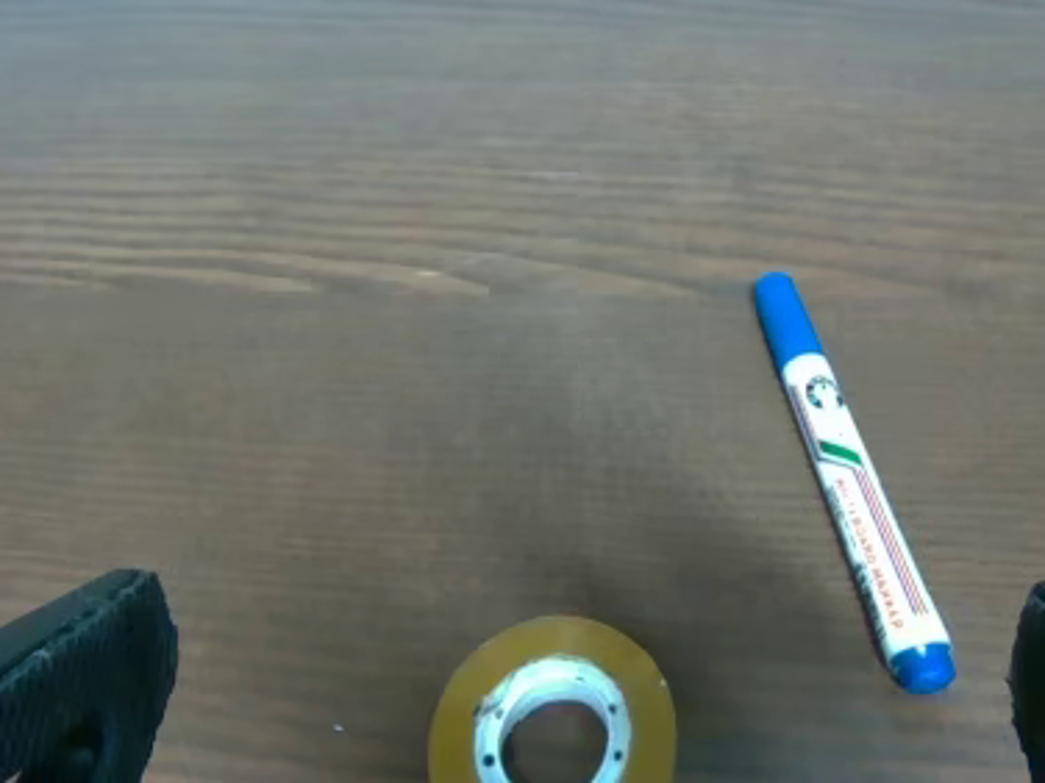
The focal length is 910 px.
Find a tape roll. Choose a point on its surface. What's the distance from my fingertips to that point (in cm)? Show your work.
Where the fingertips would meet: pixel (575, 627), depth ≈ 9.5 cm
Tape roll: pixel (557, 662), depth ≈ 21.5 cm
Forward = object depth − fingertip depth = 21.5 − 9.5 = 12.0 cm
Right of the fingertips ≈ -0.6 cm
Down from the fingertips ≈ 5.1 cm
Straight-line distance = √(forward² + right² + down²) = √(12.0² + (-0.6)² + 5.1²) = 13.1 cm
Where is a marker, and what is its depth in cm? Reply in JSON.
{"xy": [885, 567], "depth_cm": 23.4}
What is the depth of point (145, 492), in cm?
27.1
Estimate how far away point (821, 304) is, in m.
0.319
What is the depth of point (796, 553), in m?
0.252
